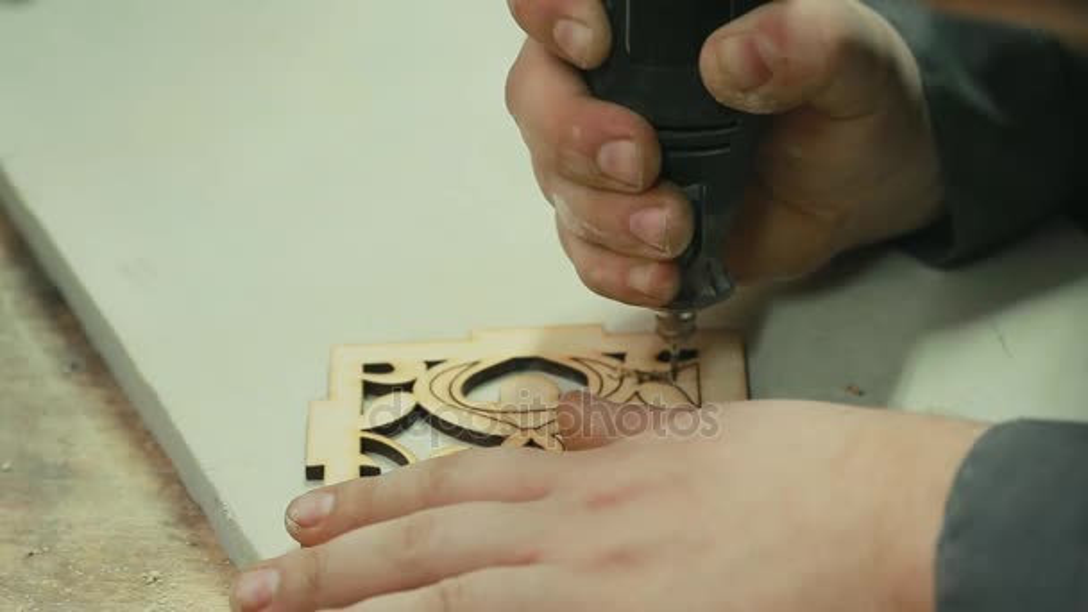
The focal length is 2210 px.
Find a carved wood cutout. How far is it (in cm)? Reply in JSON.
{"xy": [496, 392], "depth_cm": 58.3}
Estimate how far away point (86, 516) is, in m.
0.568
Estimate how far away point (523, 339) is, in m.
0.595
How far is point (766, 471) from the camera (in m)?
0.484
